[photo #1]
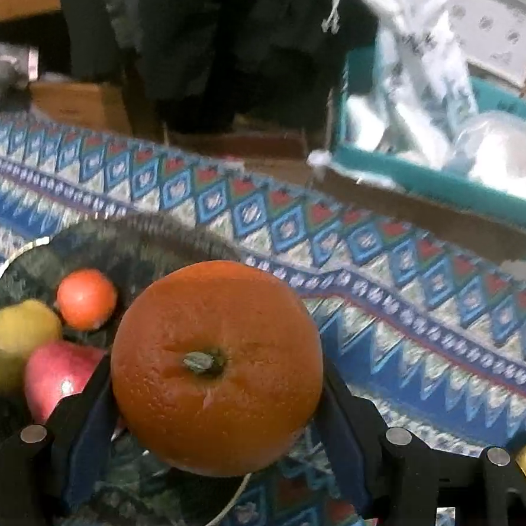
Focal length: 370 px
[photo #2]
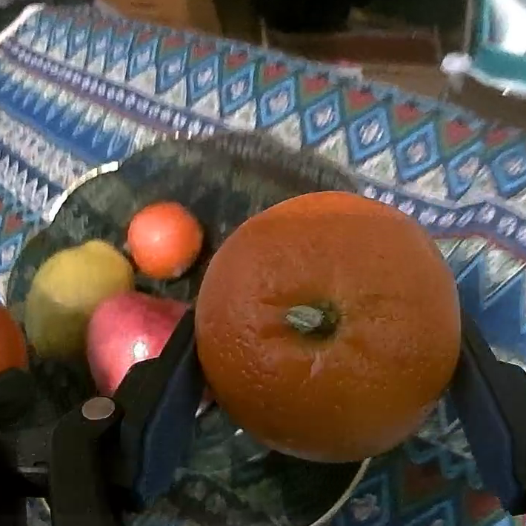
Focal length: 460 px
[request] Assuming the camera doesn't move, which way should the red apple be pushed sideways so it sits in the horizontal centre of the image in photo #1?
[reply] Right
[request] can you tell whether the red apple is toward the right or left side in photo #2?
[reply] Left
